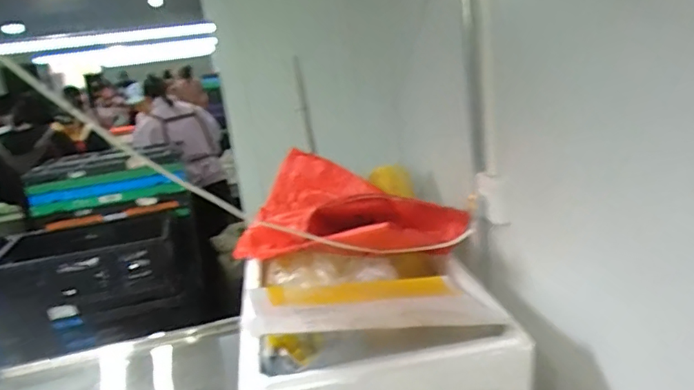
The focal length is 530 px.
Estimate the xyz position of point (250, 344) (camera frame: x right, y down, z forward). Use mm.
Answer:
(-148, 228, 813)

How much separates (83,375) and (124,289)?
49.4 cm

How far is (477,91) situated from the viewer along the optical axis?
38.82 inches

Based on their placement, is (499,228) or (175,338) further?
(175,338)

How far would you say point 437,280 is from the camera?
101.3cm

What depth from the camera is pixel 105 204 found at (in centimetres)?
197.4

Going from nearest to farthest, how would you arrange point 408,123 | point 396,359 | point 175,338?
1. point 396,359
2. point 175,338
3. point 408,123

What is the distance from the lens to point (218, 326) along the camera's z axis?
1512 millimetres

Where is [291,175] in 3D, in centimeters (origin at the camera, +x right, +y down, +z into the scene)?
(-13.2, -4.7, 126.5)

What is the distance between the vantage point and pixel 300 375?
0.762 metres

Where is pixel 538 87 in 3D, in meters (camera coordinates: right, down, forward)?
(0.321, -0.180, 0.893)

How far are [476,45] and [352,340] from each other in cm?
56.6

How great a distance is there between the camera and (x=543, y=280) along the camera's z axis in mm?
937

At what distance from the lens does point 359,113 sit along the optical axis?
62.40 inches

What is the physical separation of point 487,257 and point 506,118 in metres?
0.292

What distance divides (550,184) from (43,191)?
1690 mm

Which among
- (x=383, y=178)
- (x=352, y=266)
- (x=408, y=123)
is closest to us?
(x=352, y=266)

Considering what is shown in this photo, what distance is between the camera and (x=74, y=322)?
173.4cm

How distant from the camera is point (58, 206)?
1.940 m

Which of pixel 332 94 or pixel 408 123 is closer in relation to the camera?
pixel 332 94

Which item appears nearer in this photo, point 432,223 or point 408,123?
point 432,223

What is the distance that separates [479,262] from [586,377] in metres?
0.309

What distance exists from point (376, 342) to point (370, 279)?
26.1 cm
